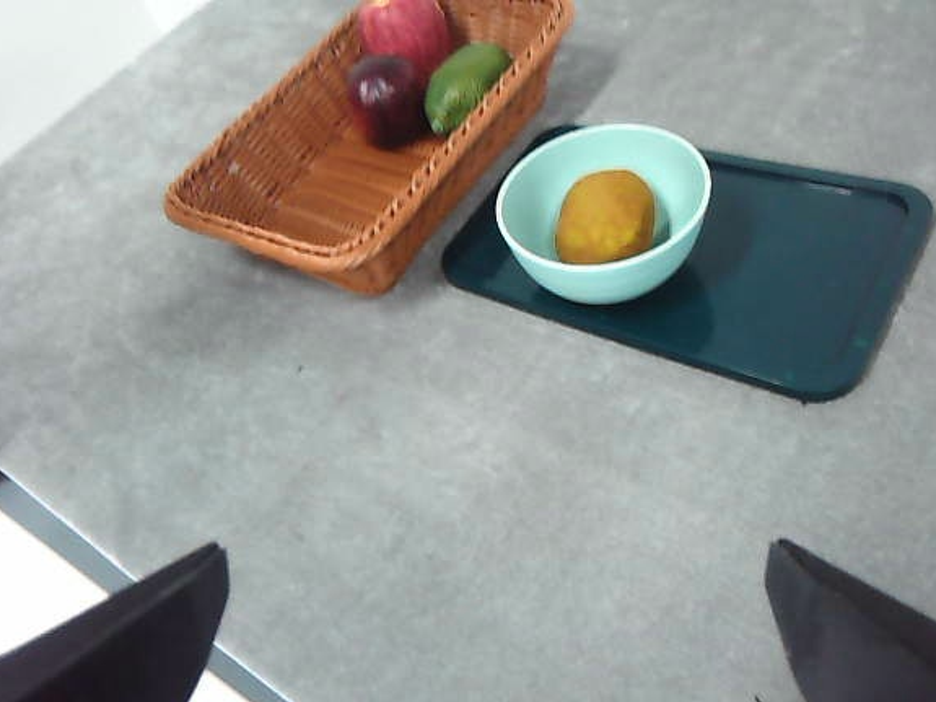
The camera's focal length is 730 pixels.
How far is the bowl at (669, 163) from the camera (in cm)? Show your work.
Actual size ≈ 11.5 cm
Edges: (517, 257), (705, 163)
Size in pixels = sqrt((705 - 517)^2 + (257 - 163)^2) = 210 px
Depth = focal length * actual size / size in pixels = 730 * 11.5 / 210 = 40.0 cm
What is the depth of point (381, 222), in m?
0.439
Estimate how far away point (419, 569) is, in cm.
36.9
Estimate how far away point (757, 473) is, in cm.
35.8
